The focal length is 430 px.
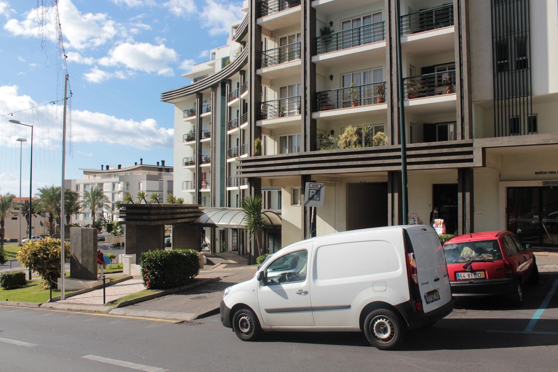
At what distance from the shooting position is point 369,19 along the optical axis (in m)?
20.7

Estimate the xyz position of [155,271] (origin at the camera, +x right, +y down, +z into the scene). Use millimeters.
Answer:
(-4076, 2843, 14211)

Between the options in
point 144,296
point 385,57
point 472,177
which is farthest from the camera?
point 385,57

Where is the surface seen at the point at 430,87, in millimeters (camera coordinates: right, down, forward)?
(6638, -4336, 18812)

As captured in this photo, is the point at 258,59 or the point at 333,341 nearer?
the point at 333,341

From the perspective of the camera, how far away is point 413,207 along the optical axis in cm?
1980

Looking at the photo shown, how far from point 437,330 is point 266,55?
60.9 feet

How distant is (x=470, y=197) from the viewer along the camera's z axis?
631 inches

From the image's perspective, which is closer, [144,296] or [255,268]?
[144,296]

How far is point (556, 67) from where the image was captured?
51.7 ft

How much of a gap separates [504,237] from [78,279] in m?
16.3

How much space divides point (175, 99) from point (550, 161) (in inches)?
1499

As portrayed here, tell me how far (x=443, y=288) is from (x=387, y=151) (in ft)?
37.0

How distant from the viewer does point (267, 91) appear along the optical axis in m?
25.6

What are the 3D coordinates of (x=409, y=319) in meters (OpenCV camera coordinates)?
(1.88, 1.93, 6.19)

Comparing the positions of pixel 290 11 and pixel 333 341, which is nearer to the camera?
pixel 333 341

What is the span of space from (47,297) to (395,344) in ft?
50.6

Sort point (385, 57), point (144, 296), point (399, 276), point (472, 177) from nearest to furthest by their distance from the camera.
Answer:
1. point (399, 276)
2. point (144, 296)
3. point (472, 177)
4. point (385, 57)

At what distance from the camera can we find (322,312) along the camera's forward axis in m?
6.92

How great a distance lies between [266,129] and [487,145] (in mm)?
11901

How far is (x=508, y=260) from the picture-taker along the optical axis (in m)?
8.84

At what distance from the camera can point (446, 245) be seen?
988 centimetres

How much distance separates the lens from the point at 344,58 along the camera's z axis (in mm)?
20422
